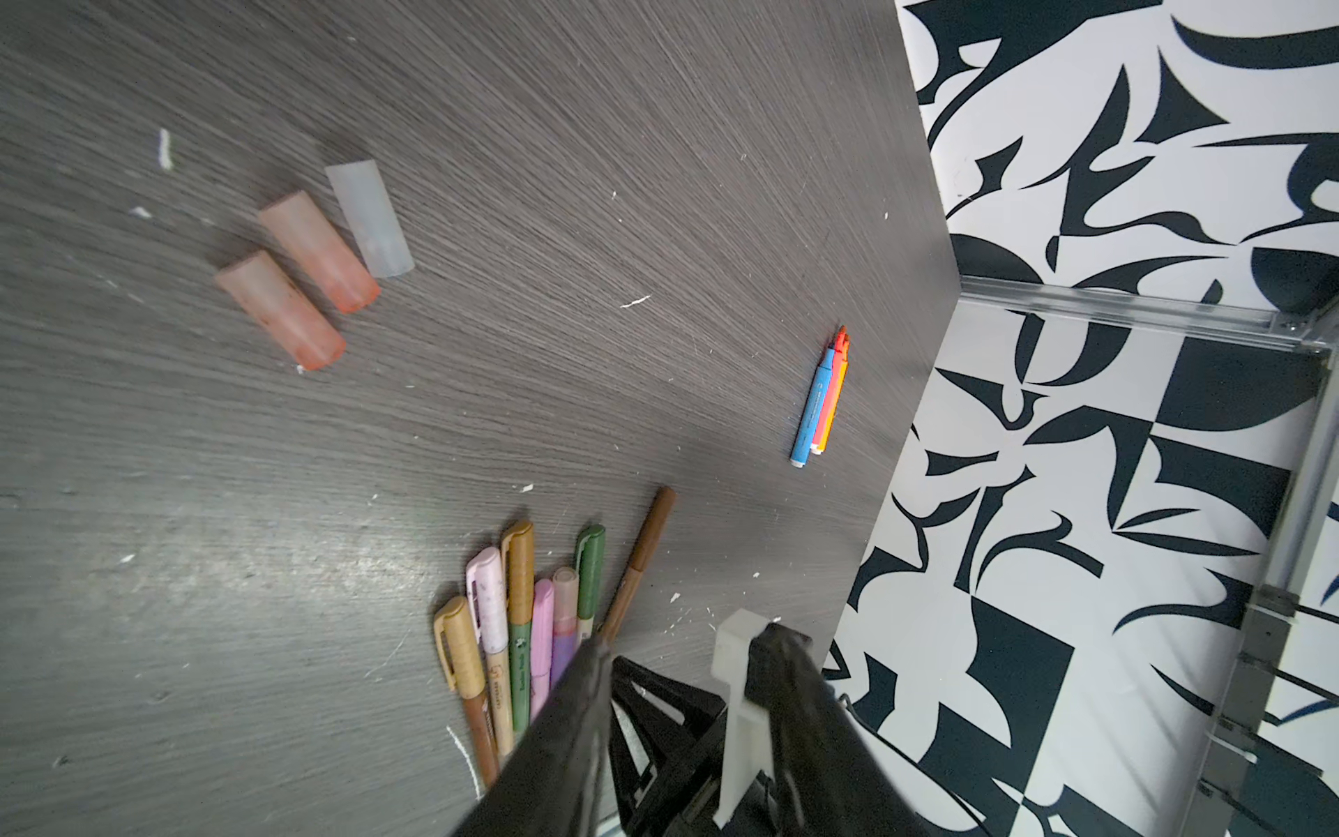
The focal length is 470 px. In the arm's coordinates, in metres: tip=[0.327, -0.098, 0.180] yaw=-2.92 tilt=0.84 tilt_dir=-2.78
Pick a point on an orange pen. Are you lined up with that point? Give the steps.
Orange pen: pixel (844, 338)
Spot straight below the gripper: (393, 431)
Error right in the image ~ 0.420 m
Error up in the image ~ -0.036 m (measured in the arm's xy plane; from this camera angle, the point appears above the landing spot)
Image right, in the arm's axes = (cos(yaw), sin(yaw)) = (cos(-2.92), sin(-2.92)) = (-0.976, -0.220)
Image up, in the arm's axes = (-sin(yaw), cos(yaw)) = (0.220, -0.976)
Move = error right * image right + error up * image up = 0.420 * (-0.976, -0.220) + (-0.036) * (0.220, -0.976) = (-0.418, -0.057) m
Target = tip + move = (0.327, -0.098) + (-0.418, -0.057) = (-0.091, -0.155) m
Length of the move = sqrt((-0.418)**2 + (-0.057)**2) = 0.422 m
Lined up (within 0.02 m)? 0.422 >= 0.02, so no
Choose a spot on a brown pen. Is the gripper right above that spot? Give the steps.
Brown pen: pixel (453, 626)
Spot straight below the gripper: (393, 431)
Error right in the image ~ 0.005 m
Error up in the image ~ -0.100 m
Image right, in the arm's axes = (cos(yaw), sin(yaw)) = (cos(-2.92), sin(-2.92)) = (-0.976, -0.220)
Image up, in the arm's axes = (-sin(yaw), cos(yaw)) = (0.220, -0.976)
Move = error right * image right + error up * image up = 0.005 * (-0.976, -0.220) + (-0.100) * (0.220, -0.976) = (-0.027, 0.097) m
Target = tip + move = (0.327, -0.098) + (-0.027, 0.097) = (0.300, -0.001) m
Length of the move = sqrt((-0.027)**2 + 0.097**2) = 0.101 m
Lined up (within 0.02 m)? 0.101 >= 0.02, so no
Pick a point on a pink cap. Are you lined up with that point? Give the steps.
Pink cap: pixel (262, 289)
Spot straight below the gripper: (393, 431)
Error right in the image ~ -0.030 m
Error up in the image ~ 0.060 m
Image right, in the arm's axes = (cos(yaw), sin(yaw)) = (cos(-2.92), sin(-2.92)) = (-0.976, -0.220)
Image up, in the arm's axes = (-sin(yaw), cos(yaw)) = (0.220, -0.976)
Move = error right * image right + error up * image up = -0.030 * (-0.976, -0.220) + 0.060 * (0.220, -0.976) = (0.042, -0.052) m
Target = tip + move = (0.327, -0.098) + (0.042, -0.052) = (0.369, -0.150) m
Length of the move = sqrt(0.042**2 + (-0.052)**2) = 0.067 m
Lined up (within 0.02 m)? 0.067 >= 0.02, so no
